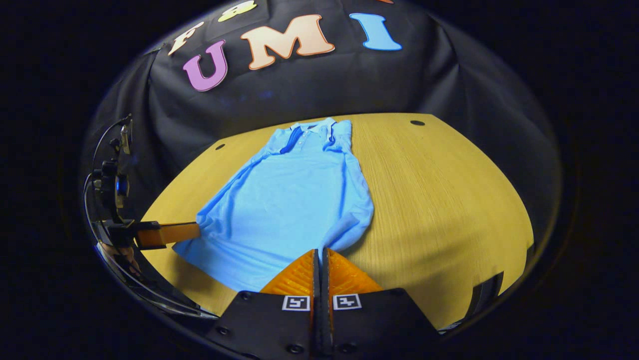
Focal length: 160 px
Estimate how far from the lens the surface at (306, 250) is.
Answer:
approx. 187 mm
I'd like the distance from the camera to the surface at (259, 136).
Answer:
approx. 580 mm
i need the depth for the surface at (350, 218)
Answer:
approx. 190 mm
Between the surface at (329, 109) and the surface at (452, 137), what's closest to the camera?
Answer:
the surface at (452, 137)
Any idea how far the surface at (259, 136) is from the surface at (420, 244)?
Answer:
approx. 637 mm
Compared with the surface at (338, 196), is the surface at (420, 244) closer to the camera?
Answer:
yes
